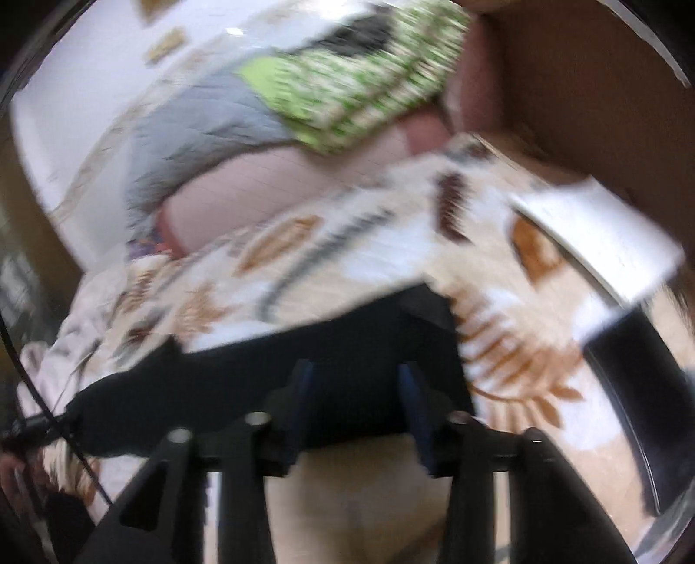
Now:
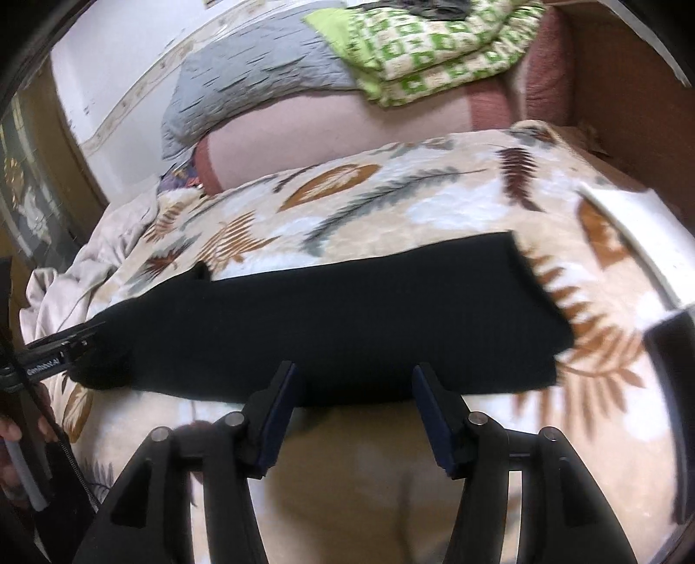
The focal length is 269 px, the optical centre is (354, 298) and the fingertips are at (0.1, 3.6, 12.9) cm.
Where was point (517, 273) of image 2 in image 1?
[433, 321]
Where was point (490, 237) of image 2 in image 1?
[409, 292]
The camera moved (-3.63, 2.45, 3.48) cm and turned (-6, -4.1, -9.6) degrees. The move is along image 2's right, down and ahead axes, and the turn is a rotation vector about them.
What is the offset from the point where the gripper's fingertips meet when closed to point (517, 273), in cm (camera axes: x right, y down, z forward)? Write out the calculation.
In image 1: (433, 321)
Lens distortion: too large to triangulate
Depth by eye ≈ 15.0 cm
Right of the camera ≈ 10.5 cm
Down from the camera ≈ -1.6 cm
From the fingertips = (right, down, depth) - fingertips = (10.5, -1.6, 15.0) - (0.1, 3.6, 12.9) = (10.4, -5.2, 2.1) cm
Would the fingertips close on that exact spot? no
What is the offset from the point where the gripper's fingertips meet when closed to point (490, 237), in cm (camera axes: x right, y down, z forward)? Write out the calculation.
In image 1: (409, 292)
Lens distortion: too large to triangulate
Depth by eye ≈ 17.4 cm
Right of the camera ≈ 9.9 cm
Down from the camera ≈ -4.4 cm
From the fingertips = (right, down, depth) - fingertips = (9.9, -4.4, 17.4) - (0.1, 3.6, 12.9) = (9.8, -8.0, 4.5) cm
Would the fingertips close on that exact spot? no
